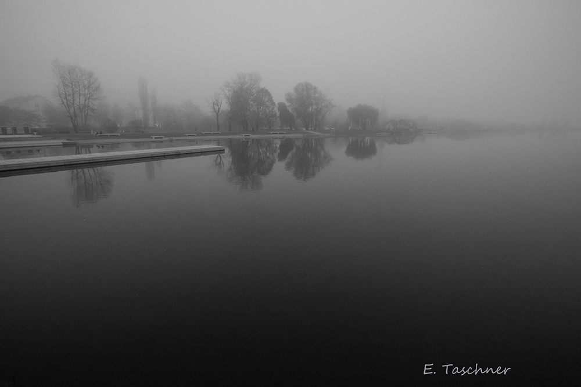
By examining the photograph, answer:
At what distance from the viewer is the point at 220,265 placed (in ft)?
19.6

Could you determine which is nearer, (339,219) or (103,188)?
(339,219)

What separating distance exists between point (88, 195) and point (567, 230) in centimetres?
1593

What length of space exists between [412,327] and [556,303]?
2.66 metres

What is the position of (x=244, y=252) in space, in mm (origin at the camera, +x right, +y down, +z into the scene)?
(-1039, 1332, 6539)

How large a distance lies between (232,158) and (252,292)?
1910cm

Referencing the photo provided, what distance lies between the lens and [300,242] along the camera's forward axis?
7.13 metres

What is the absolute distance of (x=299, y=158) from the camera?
23797 mm

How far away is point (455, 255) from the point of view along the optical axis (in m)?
6.52

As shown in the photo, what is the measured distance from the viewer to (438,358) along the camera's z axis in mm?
3750

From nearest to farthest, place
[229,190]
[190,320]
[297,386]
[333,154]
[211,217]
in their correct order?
1. [297,386]
2. [190,320]
3. [211,217]
4. [229,190]
5. [333,154]

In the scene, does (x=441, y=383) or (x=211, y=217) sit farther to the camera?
(x=211, y=217)

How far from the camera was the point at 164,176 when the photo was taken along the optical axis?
49.9 feet

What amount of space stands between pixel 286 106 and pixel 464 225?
235ft

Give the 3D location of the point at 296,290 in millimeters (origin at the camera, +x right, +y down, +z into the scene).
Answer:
(97, 1712, 5102)

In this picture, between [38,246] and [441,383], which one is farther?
[38,246]

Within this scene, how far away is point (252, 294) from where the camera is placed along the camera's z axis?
16.3 ft

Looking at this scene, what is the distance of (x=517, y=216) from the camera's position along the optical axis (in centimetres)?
941

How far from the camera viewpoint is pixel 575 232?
26.1 ft

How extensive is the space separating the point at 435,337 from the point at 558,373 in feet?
4.43

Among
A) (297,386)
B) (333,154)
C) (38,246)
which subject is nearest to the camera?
(297,386)

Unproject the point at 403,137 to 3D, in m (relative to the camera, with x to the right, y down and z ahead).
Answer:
(25.38, -12.66, 65.31)

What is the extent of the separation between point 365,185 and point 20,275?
38.6ft
